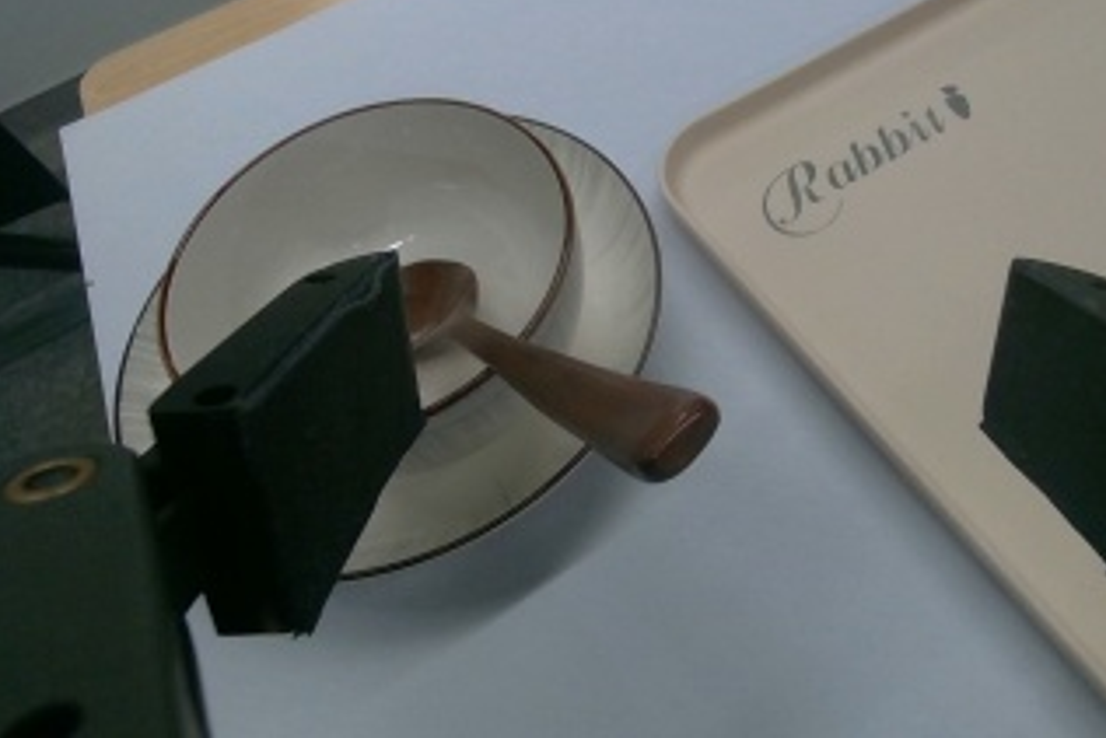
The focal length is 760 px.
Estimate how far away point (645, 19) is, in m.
0.367
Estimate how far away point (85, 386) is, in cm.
115.8
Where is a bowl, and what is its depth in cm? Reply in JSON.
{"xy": [418, 176], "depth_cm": 24.3}
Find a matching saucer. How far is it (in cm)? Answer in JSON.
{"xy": [488, 456], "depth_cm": 20.6}
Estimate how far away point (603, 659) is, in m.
0.204
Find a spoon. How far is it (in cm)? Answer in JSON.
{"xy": [649, 421], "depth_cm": 11.3}
